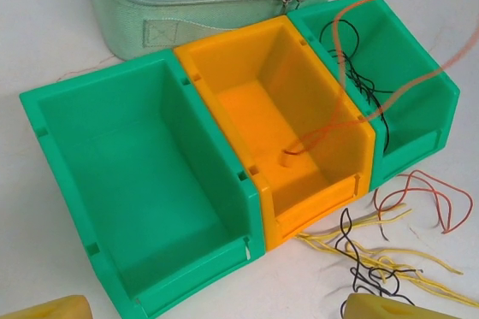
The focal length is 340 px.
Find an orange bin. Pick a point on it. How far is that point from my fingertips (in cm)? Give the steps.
Where the fingertips would meet: at (217, 311), depth: about 9.4 cm
Orange bin: at (269, 92), depth: about 36.5 cm
Forward = object depth - fingertip depth = 36.5 - 9.4 = 27.1 cm
Right of the fingertips: about 6.1 cm
Down from the fingertips: about -13.7 cm
Straight-line distance = sqrt(forward^2 + right^2 + down^2) = sqrt(27.1^2 + 6.1^2 + (-13.7)^2) = 31.0 cm
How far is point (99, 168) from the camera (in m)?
0.301
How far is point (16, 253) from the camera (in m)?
0.267
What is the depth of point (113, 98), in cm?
27.2
